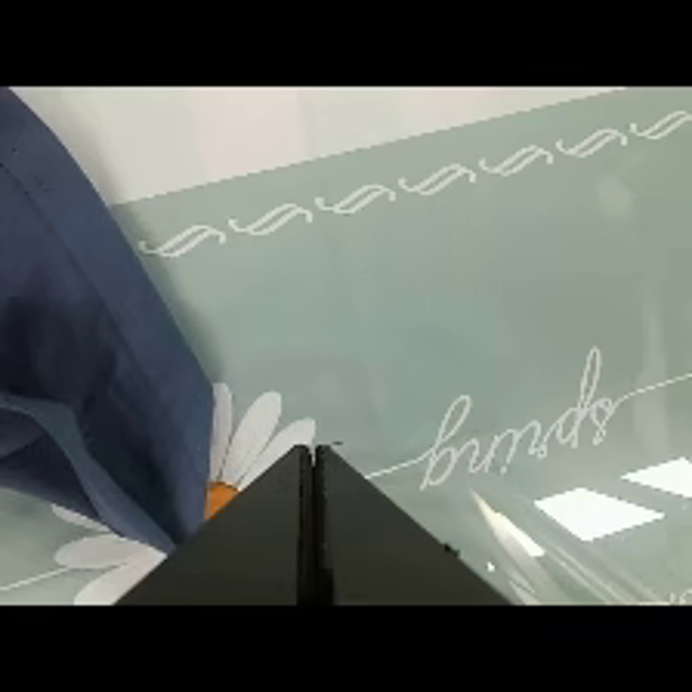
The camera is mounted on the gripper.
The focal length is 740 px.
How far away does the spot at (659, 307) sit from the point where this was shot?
34.0cm
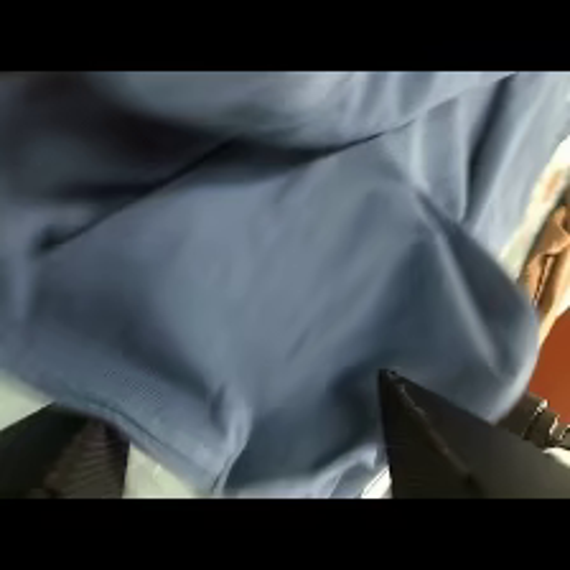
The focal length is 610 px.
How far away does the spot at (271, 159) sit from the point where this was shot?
22.7cm
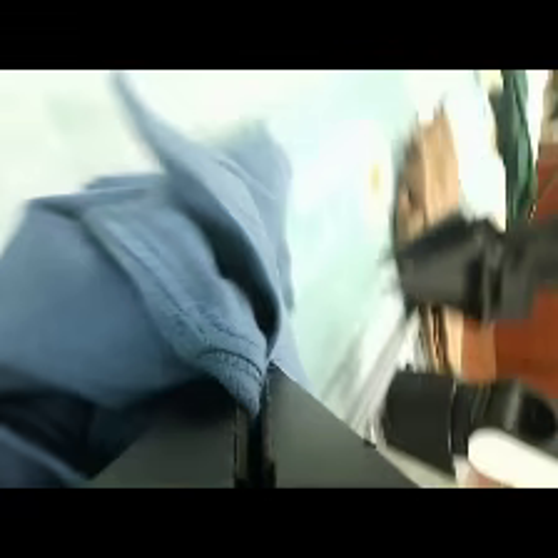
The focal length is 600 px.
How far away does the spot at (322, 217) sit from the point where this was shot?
55.0cm
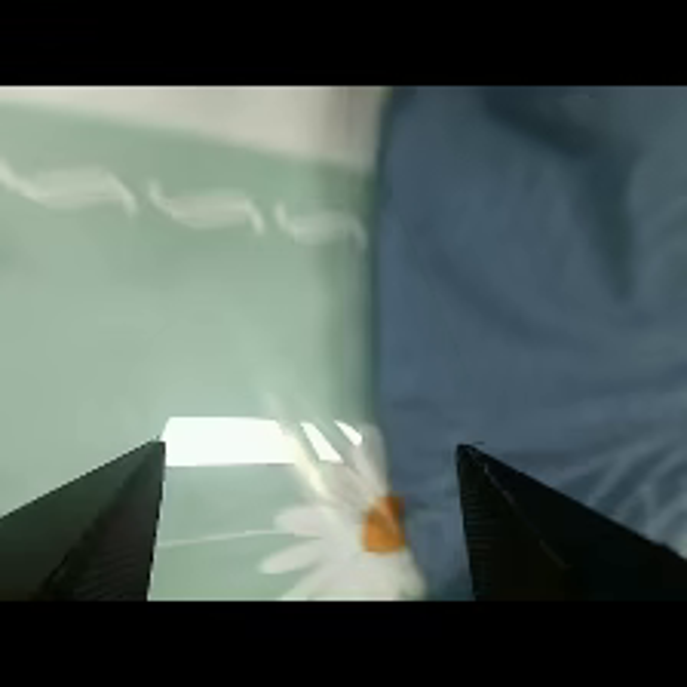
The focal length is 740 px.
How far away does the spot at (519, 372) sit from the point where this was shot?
29.8cm
